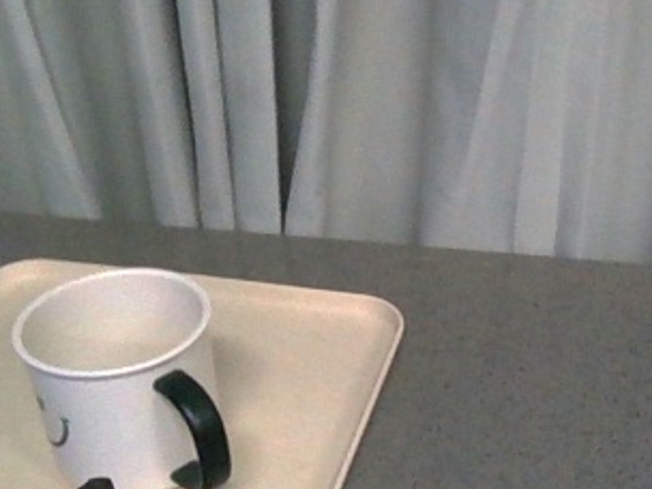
Guess how far the spot at pixel (299, 241) is from the lens.
[1] 69 centimetres [2] 32 centimetres
Answer: [1]
What's the range from the camera to the spot at pixel (211, 89)?
[1] 32 centimetres [2] 64 centimetres [3] 91 centimetres [4] 46 centimetres
Answer: [2]
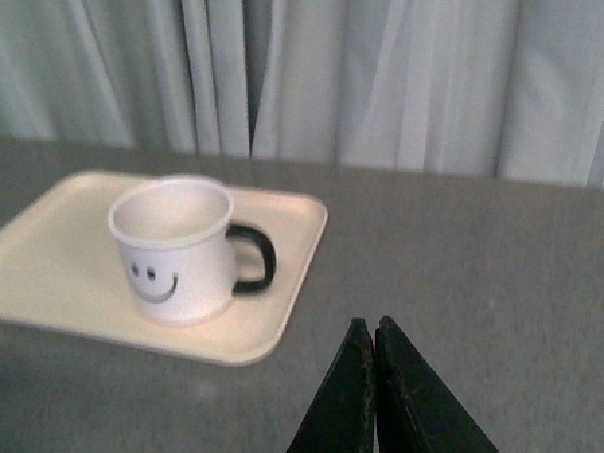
Guess how far the spot at pixel (449, 401) is from the lens.
[1] 4 centimetres [2] 2 centimetres [3] 8 centimetres [4] 5 centimetres
Answer: [3]
What's the range from the camera to the spot at pixel (336, 164)?
[1] 66 centimetres [2] 32 centimetres
Answer: [1]
